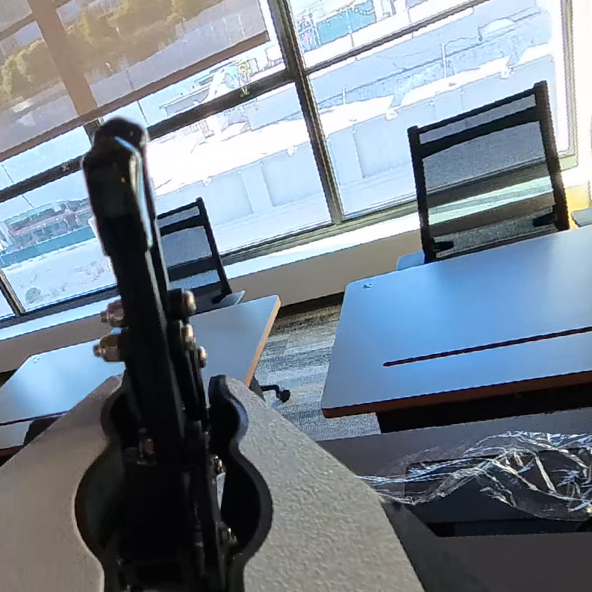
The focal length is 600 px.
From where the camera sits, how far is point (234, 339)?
82.36 inches

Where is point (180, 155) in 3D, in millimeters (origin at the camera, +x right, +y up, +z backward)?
(-738, 773, -3770)

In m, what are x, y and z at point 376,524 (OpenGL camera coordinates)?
(0.011, -0.035, -0.088)

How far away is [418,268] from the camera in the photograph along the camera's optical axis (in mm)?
2175

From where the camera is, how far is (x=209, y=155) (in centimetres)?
375.7

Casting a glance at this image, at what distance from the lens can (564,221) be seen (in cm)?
239.8

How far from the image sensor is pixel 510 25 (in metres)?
3.379

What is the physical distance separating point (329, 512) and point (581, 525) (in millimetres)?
573

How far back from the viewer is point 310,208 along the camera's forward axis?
383.5 centimetres

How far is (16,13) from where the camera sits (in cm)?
351.6

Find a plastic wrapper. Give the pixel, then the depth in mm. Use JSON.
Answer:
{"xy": [502, 466], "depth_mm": 643}

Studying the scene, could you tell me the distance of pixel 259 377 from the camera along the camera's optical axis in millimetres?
3195
